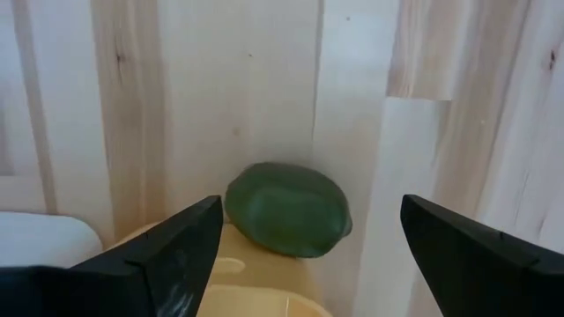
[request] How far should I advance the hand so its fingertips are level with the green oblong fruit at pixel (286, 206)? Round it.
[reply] About 4 centimeters, forward only.
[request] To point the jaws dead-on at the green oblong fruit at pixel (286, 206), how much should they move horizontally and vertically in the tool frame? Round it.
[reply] The gripper should go 1 centimeter left and 2 centimeters down.
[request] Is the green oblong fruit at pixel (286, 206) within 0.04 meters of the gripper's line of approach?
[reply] yes
